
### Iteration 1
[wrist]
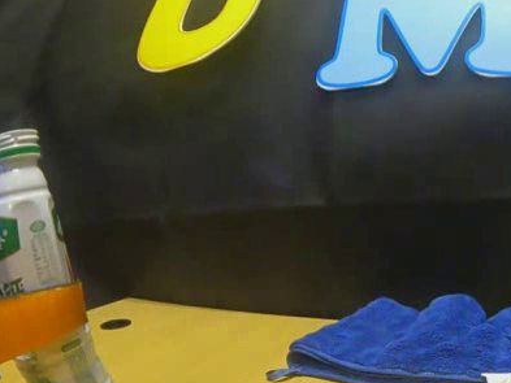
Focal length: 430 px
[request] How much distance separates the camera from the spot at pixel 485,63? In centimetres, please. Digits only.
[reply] 42
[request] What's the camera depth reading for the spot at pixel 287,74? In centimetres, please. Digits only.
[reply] 56
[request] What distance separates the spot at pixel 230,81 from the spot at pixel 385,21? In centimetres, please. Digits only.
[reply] 23
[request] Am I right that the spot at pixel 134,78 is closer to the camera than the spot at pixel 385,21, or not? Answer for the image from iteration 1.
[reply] no

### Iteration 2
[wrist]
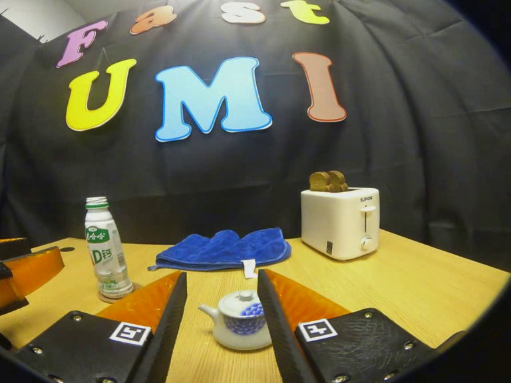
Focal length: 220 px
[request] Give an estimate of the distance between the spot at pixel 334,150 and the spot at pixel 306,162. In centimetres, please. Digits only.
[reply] 10
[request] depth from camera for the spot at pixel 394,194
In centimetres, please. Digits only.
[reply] 54
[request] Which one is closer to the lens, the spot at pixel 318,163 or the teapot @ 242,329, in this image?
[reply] teapot @ 242,329
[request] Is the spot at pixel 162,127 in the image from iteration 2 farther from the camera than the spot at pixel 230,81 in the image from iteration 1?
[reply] no
